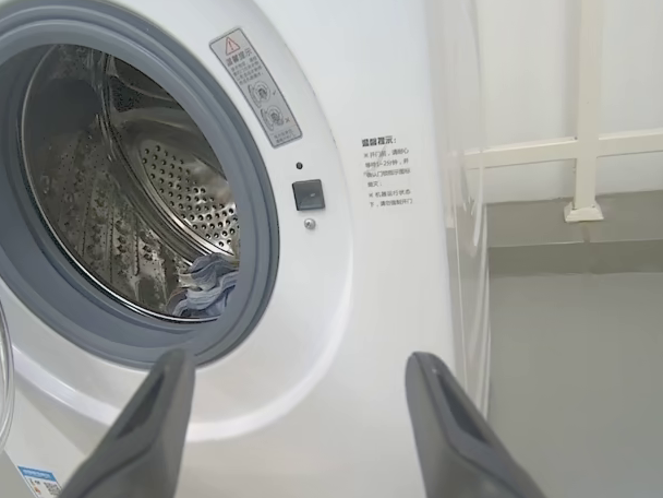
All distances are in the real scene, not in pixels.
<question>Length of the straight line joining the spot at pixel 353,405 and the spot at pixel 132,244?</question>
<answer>I get 0.50 m.</answer>
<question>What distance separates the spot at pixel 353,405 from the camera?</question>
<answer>The depth is 0.45 m.</answer>
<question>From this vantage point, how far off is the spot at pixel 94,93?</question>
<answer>Depth: 0.78 m.</answer>
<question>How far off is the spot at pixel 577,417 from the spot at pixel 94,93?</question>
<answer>0.85 m or so.</answer>
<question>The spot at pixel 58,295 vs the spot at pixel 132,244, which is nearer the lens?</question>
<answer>It looks like the spot at pixel 58,295 is nearer.</answer>
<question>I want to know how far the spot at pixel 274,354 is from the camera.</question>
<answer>Approximately 0.48 m.</answer>
